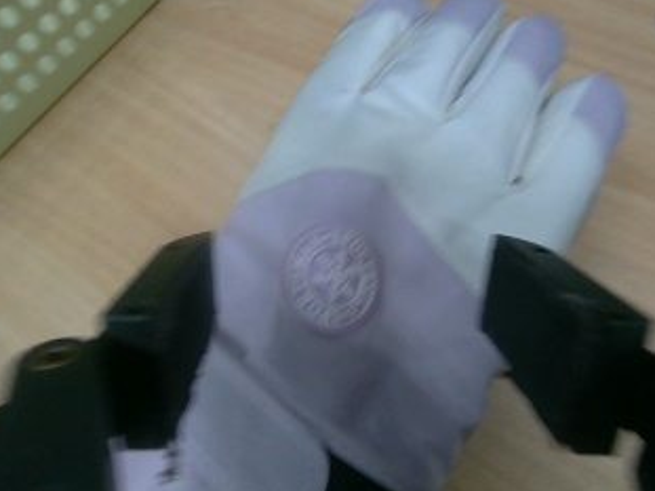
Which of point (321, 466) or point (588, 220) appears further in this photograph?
point (588, 220)

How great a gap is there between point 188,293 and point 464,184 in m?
0.09

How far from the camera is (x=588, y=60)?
0.780 feet

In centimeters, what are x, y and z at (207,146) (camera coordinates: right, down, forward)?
(-6.3, -5.2, 23.8)

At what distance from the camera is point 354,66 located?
16.4 cm

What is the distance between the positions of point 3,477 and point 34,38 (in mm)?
254

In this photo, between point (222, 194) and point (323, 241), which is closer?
point (323, 241)

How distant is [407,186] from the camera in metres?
0.14

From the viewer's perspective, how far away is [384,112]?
147 mm

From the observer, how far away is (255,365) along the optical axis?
12.2cm

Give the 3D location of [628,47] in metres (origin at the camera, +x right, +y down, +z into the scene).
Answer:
(0.153, -0.101, 0.239)

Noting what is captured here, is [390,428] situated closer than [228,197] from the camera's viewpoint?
Yes

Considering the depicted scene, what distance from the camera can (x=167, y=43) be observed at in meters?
0.27

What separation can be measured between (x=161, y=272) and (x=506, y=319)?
0.213 feet

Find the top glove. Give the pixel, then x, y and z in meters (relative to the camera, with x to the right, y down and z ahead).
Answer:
[428, 152], at (0.031, -0.028, 0.141)

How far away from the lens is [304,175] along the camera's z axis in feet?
0.47

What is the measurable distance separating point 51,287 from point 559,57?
23.7 cm

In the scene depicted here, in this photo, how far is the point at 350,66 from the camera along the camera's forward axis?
165 millimetres
